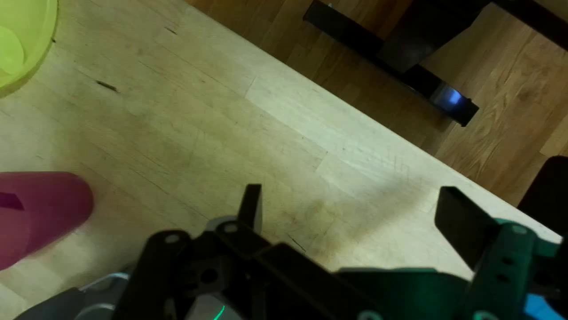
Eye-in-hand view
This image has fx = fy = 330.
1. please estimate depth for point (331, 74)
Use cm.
Roughly 116.4 cm from the viewpoint.
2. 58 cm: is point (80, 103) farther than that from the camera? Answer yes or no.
No.
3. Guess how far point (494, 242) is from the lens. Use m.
About 0.103 m from the camera.
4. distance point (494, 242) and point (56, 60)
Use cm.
Approximately 37.6 cm.
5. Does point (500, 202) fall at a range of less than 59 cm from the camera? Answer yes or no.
Yes.
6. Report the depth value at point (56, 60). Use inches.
Close to 12.3 in.
